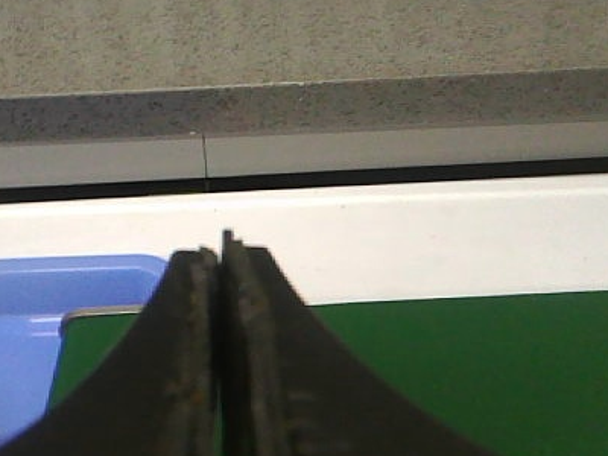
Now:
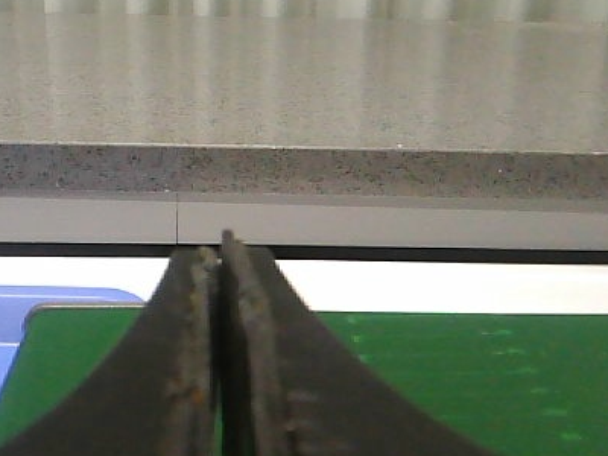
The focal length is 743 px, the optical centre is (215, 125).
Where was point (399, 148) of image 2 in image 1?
[436, 74]
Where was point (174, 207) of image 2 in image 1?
[201, 146]
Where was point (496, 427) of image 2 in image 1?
[536, 449]
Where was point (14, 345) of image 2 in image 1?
[55, 315]
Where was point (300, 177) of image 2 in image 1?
[330, 110]
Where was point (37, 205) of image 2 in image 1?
[61, 153]
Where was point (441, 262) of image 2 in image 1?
[480, 180]
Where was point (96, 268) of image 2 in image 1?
[128, 212]
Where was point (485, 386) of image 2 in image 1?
[526, 396]
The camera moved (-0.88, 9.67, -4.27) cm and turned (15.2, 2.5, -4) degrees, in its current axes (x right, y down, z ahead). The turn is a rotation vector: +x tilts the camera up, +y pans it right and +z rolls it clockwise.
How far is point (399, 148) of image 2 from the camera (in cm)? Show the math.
Same point in image 1: (436, 74)
Lens distortion: small
Corrected for the turn = (436, 74) rotated by (-15.2, -2.5, 4) degrees = (401, 287)
Shift in y = 287 - 148 = 139 px
Pixels from centre = 287 - 125 = 162 px
Depth = (focal length * move down - pixels from centre * move ahead) / shift = (743 * 9.67 - 162 * (-4.27)) / 139 = (7184.81 - (-691.74)) / 139 = 7876.55 / 139 = 56.7 cm
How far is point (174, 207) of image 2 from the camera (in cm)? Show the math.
Same point in image 1: (201, 146)
Lens distortion: small
Corrected for the turn = (201, 146) rotated by (-15.2, -2.5, 4) degrees = (158, 347)
Shift in y = 347 - 207 = 140 px
Pixels from centre = 347 - 125 = 222 px
Depth = (focal length * move down - pixels from centre * move ahead) / shift = (743 * 9.67 - 222 * (-4.27)) / 140 = (7184.81 - (-947.94)) / 140 = 8132.75 / 140 = 58.1 cm
